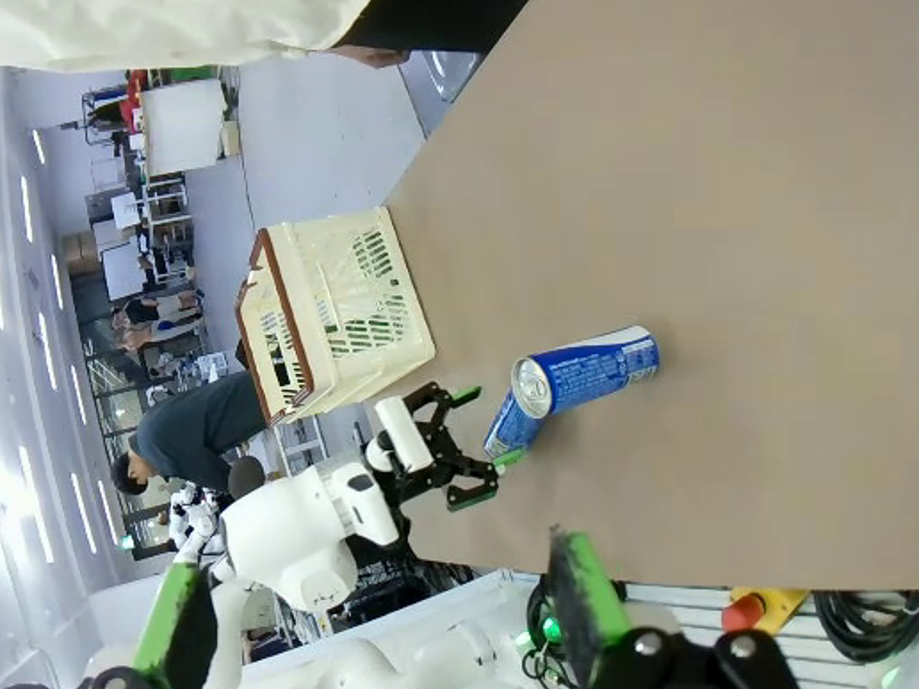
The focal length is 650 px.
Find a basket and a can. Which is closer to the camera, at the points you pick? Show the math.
Basket: pixel (330, 317), depth ≈ 91.0 cm
Can: pixel (576, 372), depth ≈ 53.0 cm
Depths: 53.0 < 91.0
Closer: can
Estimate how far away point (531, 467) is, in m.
0.803
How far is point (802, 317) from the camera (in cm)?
40.5
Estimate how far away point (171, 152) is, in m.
4.876
